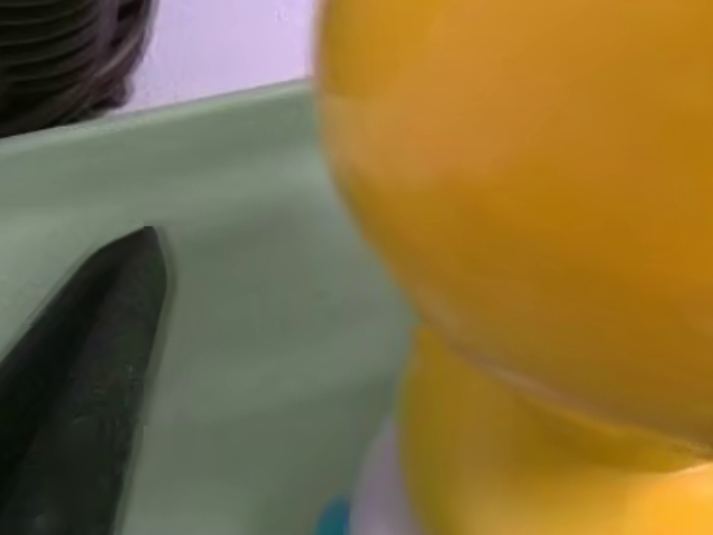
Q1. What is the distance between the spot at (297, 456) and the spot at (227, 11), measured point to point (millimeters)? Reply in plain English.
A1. A straight line from the spot at (297, 456) to the spot at (227, 11) would be 92 mm long.

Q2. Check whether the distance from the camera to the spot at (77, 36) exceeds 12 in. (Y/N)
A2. N

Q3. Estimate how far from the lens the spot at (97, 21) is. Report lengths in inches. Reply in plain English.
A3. Looking through the camera, the spot at (97, 21) is about 5.9 in away.

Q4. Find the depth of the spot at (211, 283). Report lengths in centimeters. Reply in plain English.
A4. Relative to the camera, the spot at (211, 283) sits at a depth of 16.1 cm.

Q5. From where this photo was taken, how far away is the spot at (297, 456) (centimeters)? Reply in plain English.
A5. The z-distance from the camera to the spot at (297, 456) is 14.4 cm.

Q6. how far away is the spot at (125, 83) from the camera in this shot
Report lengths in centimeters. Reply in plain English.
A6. Along the camera's viewing axis, the spot at (125, 83) is 17.9 cm out.

